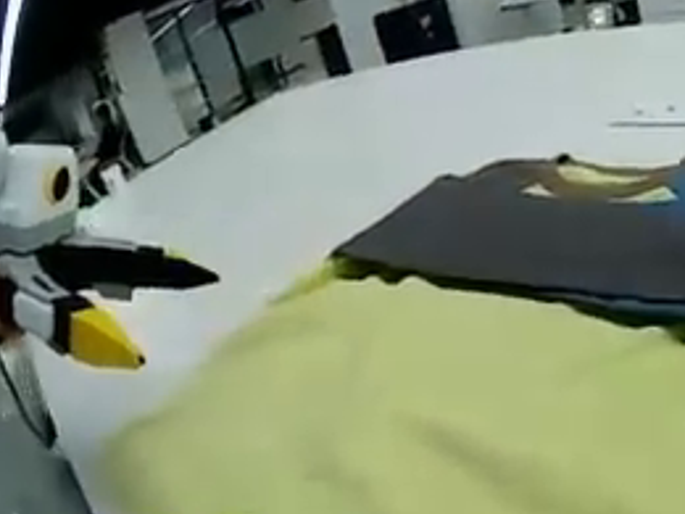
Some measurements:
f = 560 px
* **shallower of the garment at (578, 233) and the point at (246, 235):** garment at (578, 233)
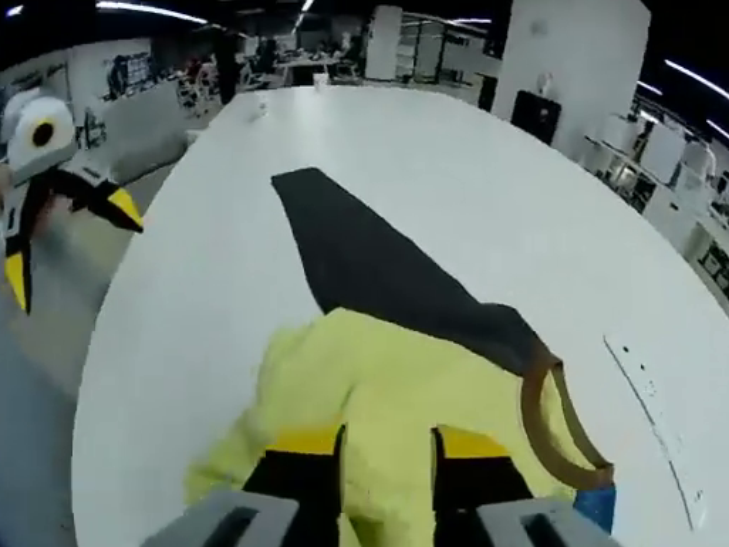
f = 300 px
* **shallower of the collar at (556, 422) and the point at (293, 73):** collar at (556, 422)
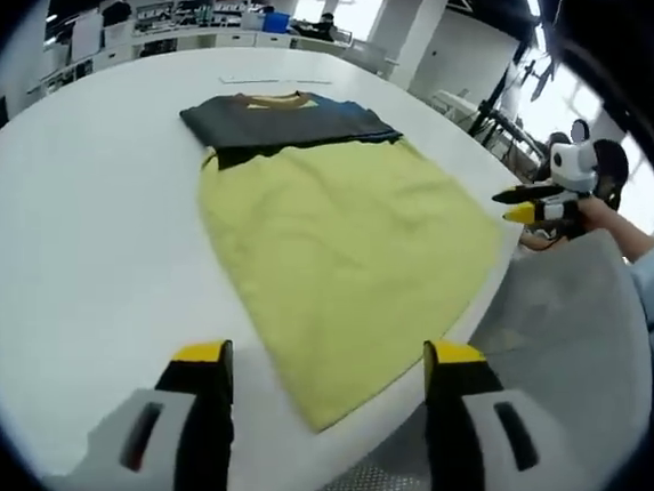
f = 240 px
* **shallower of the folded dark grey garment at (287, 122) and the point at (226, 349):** point at (226, 349)
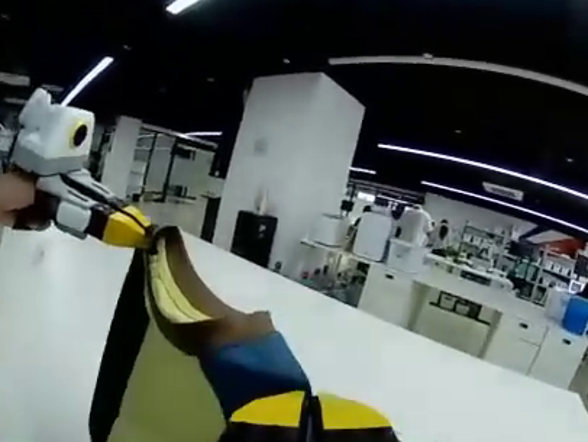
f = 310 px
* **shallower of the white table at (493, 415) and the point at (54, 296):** white table at (493, 415)
